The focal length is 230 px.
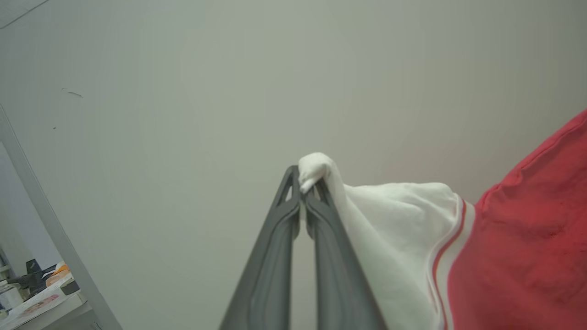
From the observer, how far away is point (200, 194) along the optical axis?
0.377 meters

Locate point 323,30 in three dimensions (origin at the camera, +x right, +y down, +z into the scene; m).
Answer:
(0.047, -0.201, 0.353)

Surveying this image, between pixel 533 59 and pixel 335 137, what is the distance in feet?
1.180

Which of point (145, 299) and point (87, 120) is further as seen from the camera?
point (145, 299)

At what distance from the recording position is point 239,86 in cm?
36.1

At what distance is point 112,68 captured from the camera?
0.355 meters

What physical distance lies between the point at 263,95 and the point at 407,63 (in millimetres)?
238

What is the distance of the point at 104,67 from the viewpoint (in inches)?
13.90

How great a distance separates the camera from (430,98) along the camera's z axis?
0.362 m

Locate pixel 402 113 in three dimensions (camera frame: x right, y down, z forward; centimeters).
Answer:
(17.7, -7.2, 36.4)

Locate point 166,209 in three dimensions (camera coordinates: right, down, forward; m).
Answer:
(-0.215, 0.088, 0.373)

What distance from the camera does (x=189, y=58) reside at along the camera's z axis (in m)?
0.360

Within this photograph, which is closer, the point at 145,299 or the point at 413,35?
the point at 413,35

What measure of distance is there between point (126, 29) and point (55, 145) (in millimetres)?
231

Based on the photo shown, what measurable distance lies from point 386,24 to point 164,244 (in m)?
0.523

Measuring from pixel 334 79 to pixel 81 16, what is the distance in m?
0.423

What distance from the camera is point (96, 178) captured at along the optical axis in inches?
14.23

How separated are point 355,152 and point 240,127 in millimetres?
194

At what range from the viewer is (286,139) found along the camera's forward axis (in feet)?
1.221

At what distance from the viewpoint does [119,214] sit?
368 millimetres
